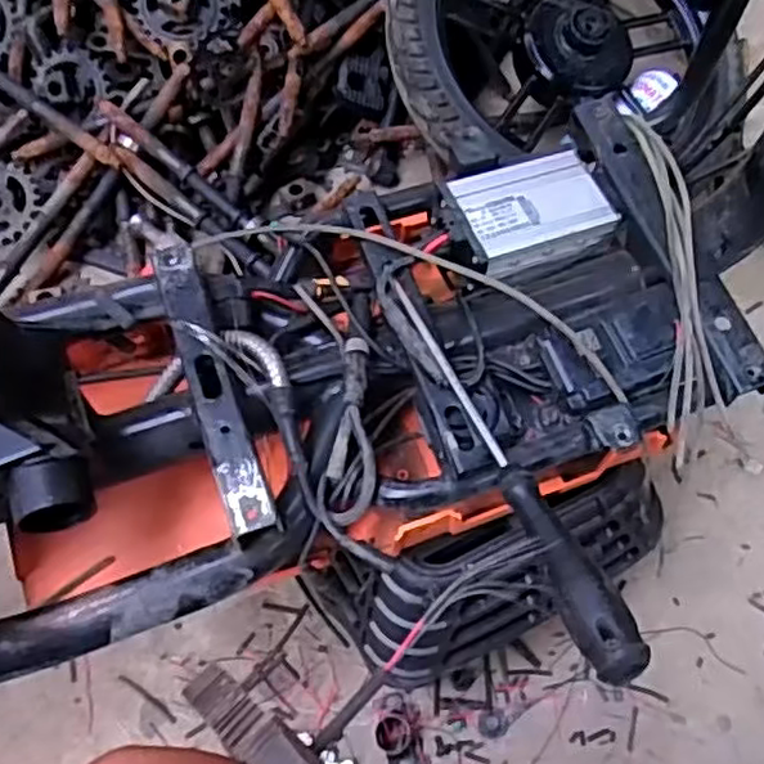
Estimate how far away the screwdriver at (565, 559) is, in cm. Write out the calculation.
Opposite edges: (399, 283), (606, 681)
Actual size across the line of sight ≈ 23.5 cm
Size in the image = √((606 − 399)² + (681 − 283)²) = 449 px
Focal length ≈ 810 px
Depth = focal length × actual size ÷ size in the image = 810 × 23.5 ÷ 449 = 42.4 cm
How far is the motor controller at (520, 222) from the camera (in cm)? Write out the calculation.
Opposite edges: (458, 231), (599, 185)
Actual size across the line of sight ≈ 9.8 cm
Size in the image = √((599 − 458)² + (231 − 185)²) = 148 px
Depth = focal length × actual size ÷ size in the image = 810 × 9.8 ÷ 148 = 53.6 cm
